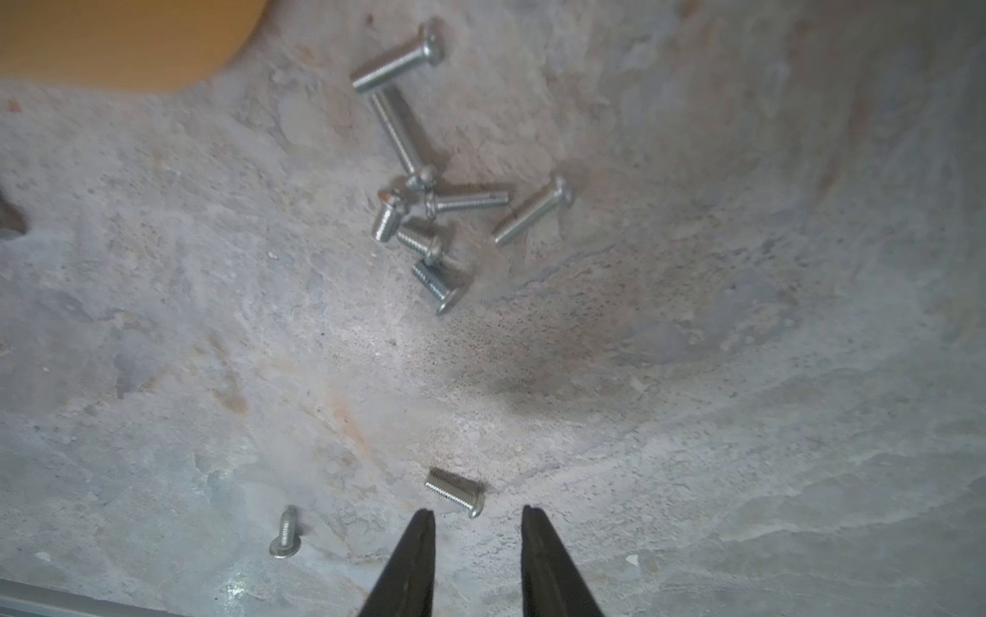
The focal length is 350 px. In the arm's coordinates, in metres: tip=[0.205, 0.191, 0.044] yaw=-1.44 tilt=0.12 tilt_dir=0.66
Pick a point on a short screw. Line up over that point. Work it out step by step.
Short screw: at (467, 495)
Going straight down, the gripper lands at: (486, 437)
Offset right in the picture ≈ -0.007 m
Offset up in the picture ≈ -0.022 m
Picture right, in the arm's axes = (cos(yaw), sin(yaw)) = (cos(-1.44), sin(-1.44)) = (0.130, -0.991)
Picture up, in the arm's axes = (-sin(yaw), cos(yaw)) = (0.991, 0.130)
Move = offset right × picture right + offset up × picture up = -0.007 × (0.130, -0.991) + (-0.022) × (0.991, 0.130) = (-0.023, 0.004) m
Target = tip + move = (0.205, 0.191) + (-0.023, 0.004) = (0.182, 0.195) m
Distance to move = √((-0.023)² + 0.004²) = 0.023 m
Lined up before the move (within 0.02 m)? 0.023 ≥ 0.02, so no
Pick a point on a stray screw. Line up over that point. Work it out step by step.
Stray screw: at (285, 545)
Going straight down, the gripper lands at: (486, 437)
Offset right in the picture ≈ -0.084 m
Offset up in the picture ≈ -0.051 m
Picture right, in the arm's axes = (cos(yaw), sin(yaw)) = (cos(-1.44), sin(-1.44)) = (0.130, -0.991)
Picture up, in the arm's axes = (-sin(yaw), cos(yaw)) = (0.991, 0.130)
Move = offset right × picture right + offset up × picture up = -0.084 × (0.130, -0.991) + (-0.051) × (0.991, 0.130) = (-0.061, 0.077) m
Target = tip + move = (0.205, 0.191) + (-0.061, 0.077) = (0.144, 0.268) m
Distance to move = √((-0.061)² + 0.077²) = 0.098 m
Lined up before the move (within 0.02 m)? 0.098 ≥ 0.02, so no
